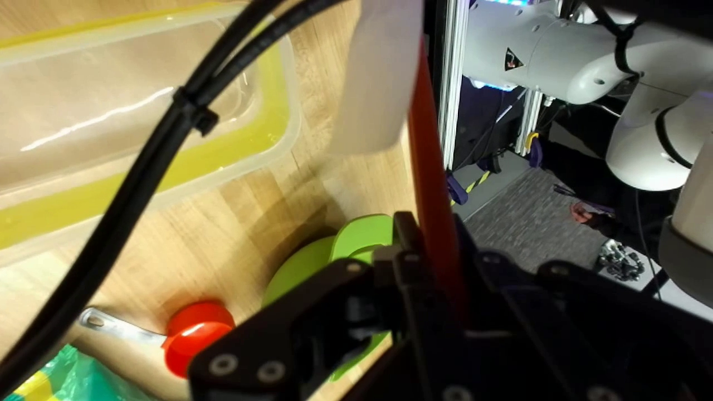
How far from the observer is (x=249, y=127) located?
0.359 meters

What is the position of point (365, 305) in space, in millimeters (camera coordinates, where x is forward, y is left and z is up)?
(120, -2, -31)

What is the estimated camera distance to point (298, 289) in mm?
110

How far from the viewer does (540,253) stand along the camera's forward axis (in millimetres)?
4198

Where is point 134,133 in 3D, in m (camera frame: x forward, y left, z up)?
(0.313, 0.170, 0.051)

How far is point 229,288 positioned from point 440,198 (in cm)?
36.7

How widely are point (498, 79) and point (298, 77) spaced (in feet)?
1.508

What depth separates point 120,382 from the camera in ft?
1.311

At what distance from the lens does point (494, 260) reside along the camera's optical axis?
12.8 centimetres

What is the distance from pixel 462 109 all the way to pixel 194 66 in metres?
0.601

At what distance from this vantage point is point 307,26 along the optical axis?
351 mm

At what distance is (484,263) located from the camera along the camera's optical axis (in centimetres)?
12.6

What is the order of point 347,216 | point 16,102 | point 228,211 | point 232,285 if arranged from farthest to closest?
1. point 347,216
2. point 232,285
3. point 228,211
4. point 16,102

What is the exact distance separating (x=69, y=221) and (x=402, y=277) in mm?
279

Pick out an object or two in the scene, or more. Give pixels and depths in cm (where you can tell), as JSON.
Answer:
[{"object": "lid", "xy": [430, 166]}, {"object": "red measuring cup", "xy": [203, 328], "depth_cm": 41.8}, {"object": "box", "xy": [264, 110], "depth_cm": 35.2}]

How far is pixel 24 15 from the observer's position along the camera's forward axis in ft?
0.809

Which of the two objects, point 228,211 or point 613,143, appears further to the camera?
point 613,143

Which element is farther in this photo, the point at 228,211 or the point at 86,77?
the point at 228,211
